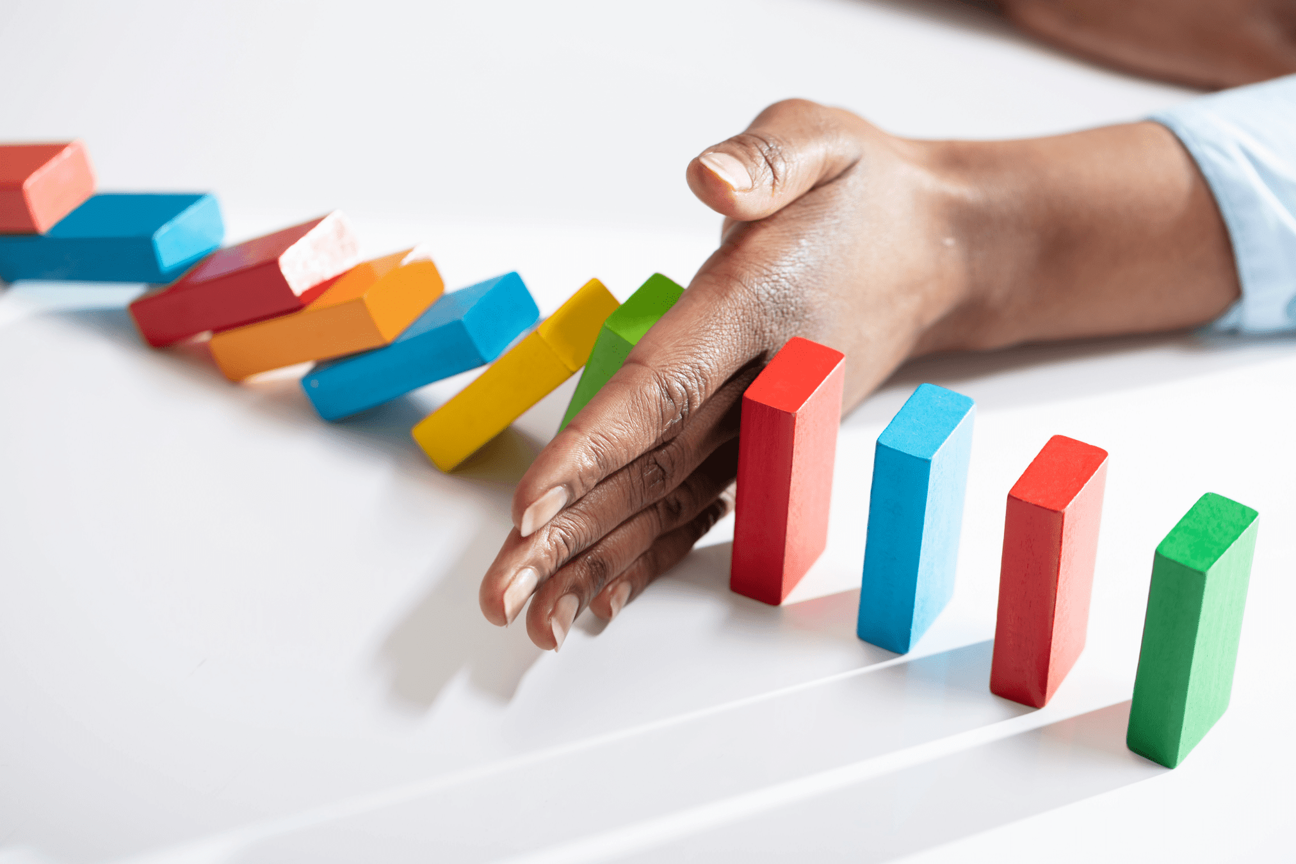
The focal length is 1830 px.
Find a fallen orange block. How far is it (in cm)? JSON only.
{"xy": [336, 317], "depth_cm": 41.7}
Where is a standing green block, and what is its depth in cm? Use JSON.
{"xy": [1193, 629], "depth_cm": 31.3}
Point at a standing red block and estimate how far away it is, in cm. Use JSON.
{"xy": [787, 469], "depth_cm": 35.2}
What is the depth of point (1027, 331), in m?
0.439
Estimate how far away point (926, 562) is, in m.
0.347
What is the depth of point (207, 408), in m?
0.427
